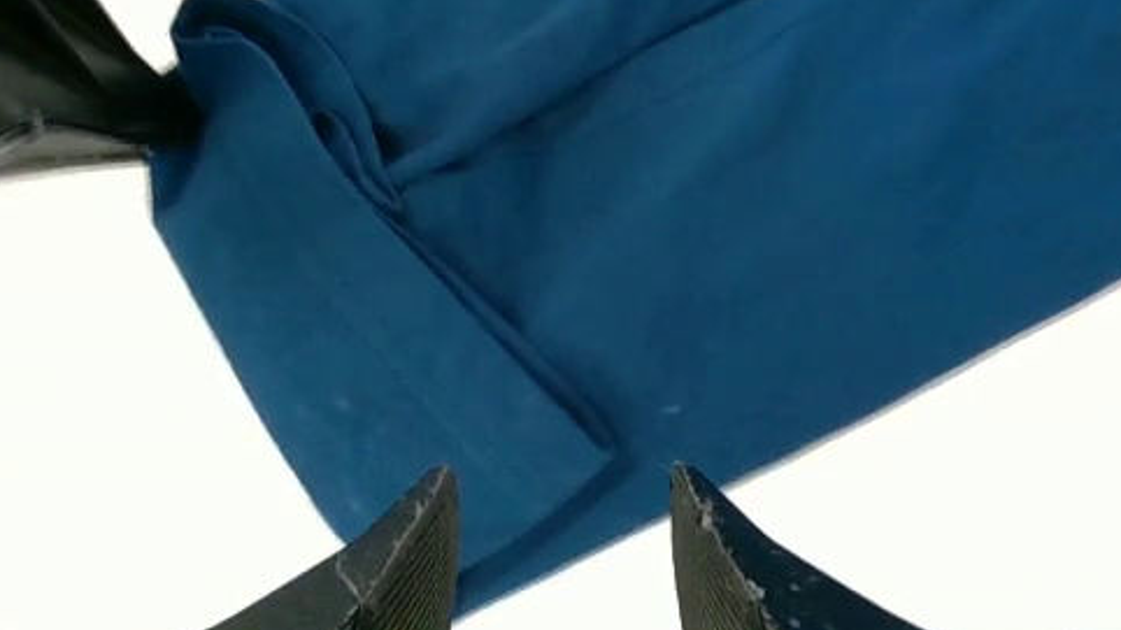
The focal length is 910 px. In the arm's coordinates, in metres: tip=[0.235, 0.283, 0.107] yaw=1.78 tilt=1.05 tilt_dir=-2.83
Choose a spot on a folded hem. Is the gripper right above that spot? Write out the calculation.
Folded hem: pixel (438, 391)
Going straight down, the gripper lands at: (624, 508)
Gap right in the picture: about -0.046 m
Gap up in the picture: about 0.030 m
Picture right, in the arm's axes = (cos(yaw), sin(yaw)) = (cos(1.78), sin(1.78)) = (-0.208, 0.978)
Picture up, in the arm's axes = (-sin(yaw), cos(yaw)) = (-0.978, -0.208)
Move = gap right * picture right + gap up * picture up = -0.046 * (-0.208, 0.978) + 0.030 * (-0.978, -0.208) = (-0.020, -0.051) m
New position = tip + move = (0.235, 0.283) + (-0.020, -0.051) = (0.215, 0.232) m
Length of the move = sqrt((-0.020)^2 + (-0.051)^2) = 0.055 m
Lined up (within 0.02 m)? 0.055 >= 0.02, so no
